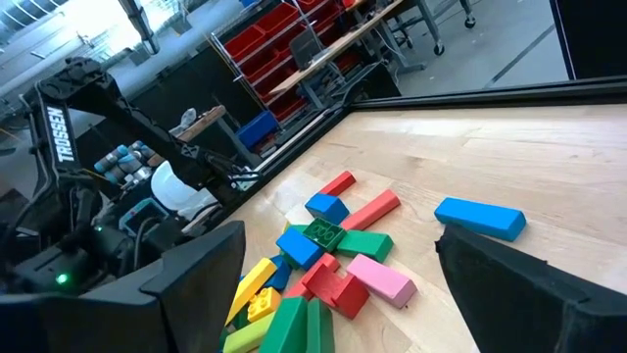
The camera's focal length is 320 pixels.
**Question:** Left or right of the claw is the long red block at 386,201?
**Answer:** right

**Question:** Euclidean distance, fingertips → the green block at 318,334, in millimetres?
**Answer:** ~198 millimetres

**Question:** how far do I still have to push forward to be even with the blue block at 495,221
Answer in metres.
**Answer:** ~0.138 metres

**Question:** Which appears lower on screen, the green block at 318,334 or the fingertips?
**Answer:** the green block at 318,334

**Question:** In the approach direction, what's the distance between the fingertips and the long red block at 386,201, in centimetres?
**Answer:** ~25.2 centimetres

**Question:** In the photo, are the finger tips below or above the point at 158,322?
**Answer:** above

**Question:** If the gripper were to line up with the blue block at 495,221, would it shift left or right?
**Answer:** right

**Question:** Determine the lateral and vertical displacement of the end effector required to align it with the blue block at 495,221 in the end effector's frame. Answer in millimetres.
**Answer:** 139 millimetres to the right, 70 millimetres down

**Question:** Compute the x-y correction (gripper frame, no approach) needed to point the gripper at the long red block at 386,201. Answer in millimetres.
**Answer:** 74 millimetres to the right, 104 millimetres down

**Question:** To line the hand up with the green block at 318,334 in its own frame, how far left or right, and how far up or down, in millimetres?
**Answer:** 8 millimetres to the left, 164 millimetres down

